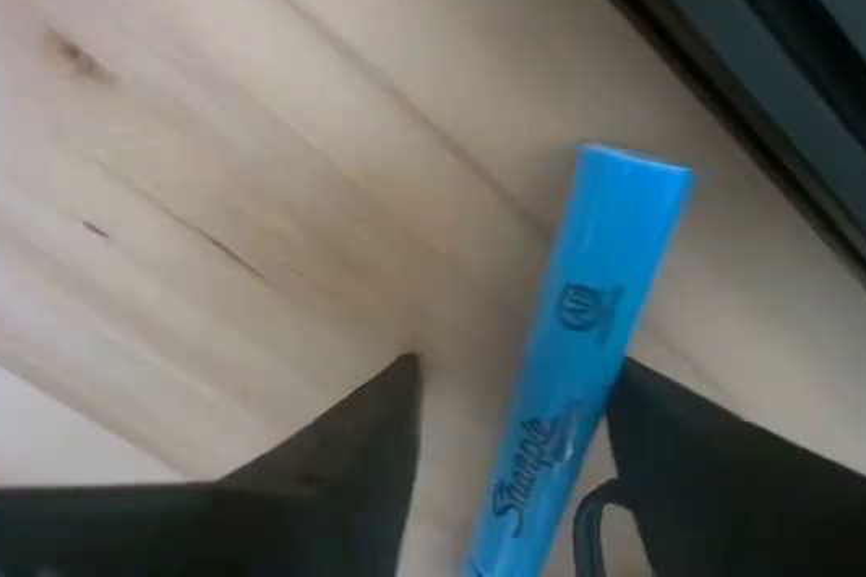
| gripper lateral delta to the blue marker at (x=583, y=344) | right by 0.3 inches |
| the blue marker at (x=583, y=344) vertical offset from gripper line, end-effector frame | up by 0.7 inches |
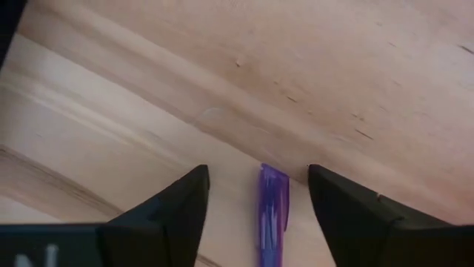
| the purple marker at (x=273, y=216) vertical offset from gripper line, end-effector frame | down by 0.7 inches |
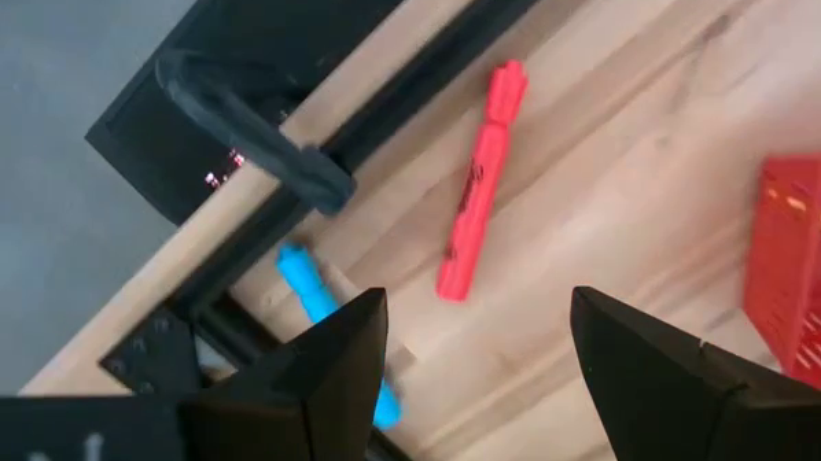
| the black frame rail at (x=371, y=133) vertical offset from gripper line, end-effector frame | up by 1.1 inches |
